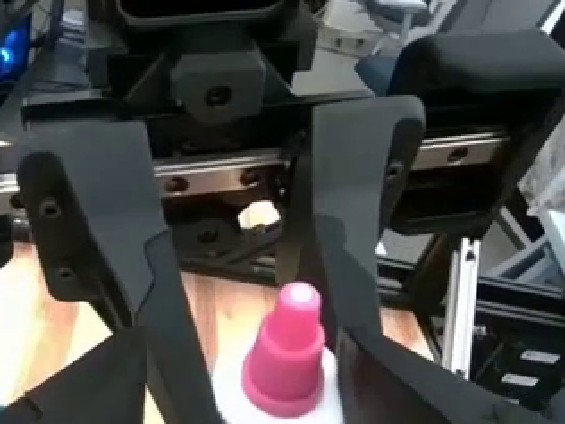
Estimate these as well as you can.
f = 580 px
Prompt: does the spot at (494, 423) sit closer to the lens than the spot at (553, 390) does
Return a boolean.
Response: True

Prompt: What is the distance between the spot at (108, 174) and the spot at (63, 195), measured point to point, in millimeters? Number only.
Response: 13

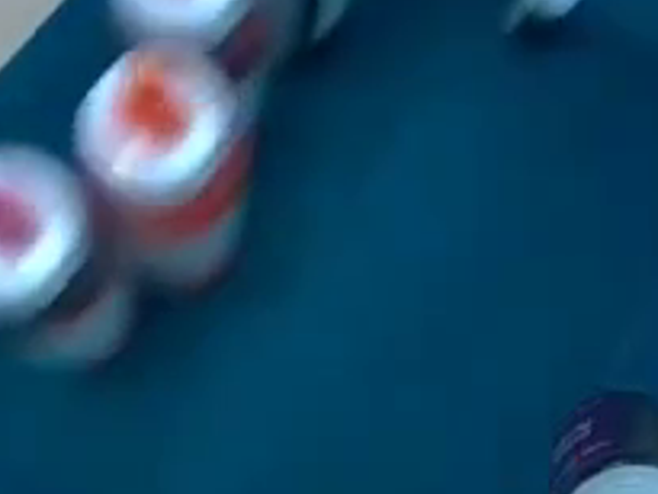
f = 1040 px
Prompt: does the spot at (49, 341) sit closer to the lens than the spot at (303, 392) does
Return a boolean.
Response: True

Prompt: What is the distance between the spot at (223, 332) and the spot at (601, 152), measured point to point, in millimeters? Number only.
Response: 137

